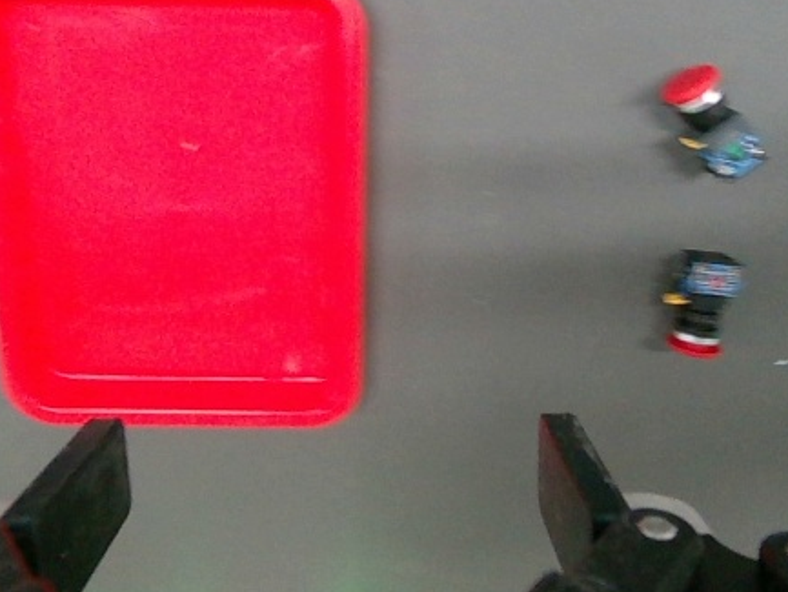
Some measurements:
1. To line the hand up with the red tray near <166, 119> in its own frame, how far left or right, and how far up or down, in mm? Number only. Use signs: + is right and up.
[-140, 86]
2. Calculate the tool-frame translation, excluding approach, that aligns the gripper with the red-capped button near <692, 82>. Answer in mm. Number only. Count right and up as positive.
[220, 110]
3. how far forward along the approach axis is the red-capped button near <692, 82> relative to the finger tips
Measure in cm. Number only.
32.0
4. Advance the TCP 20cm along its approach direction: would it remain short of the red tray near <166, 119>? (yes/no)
Yes.
